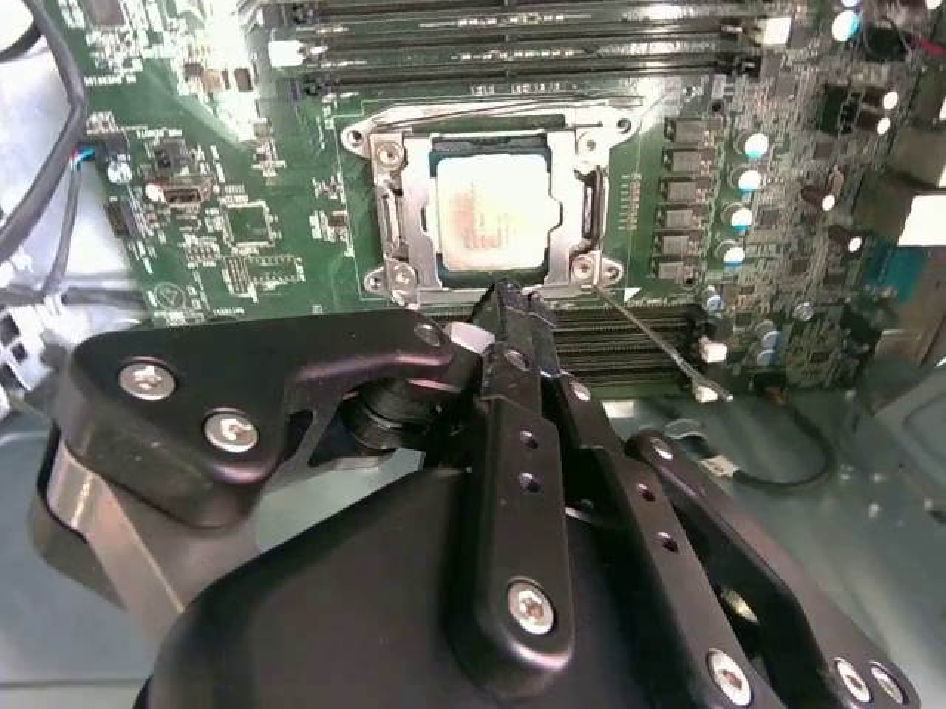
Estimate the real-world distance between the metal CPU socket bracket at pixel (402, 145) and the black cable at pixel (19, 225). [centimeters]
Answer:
I get 11.9 cm.
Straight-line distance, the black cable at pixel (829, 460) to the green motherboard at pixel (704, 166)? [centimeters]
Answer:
About 11.8 cm apart.
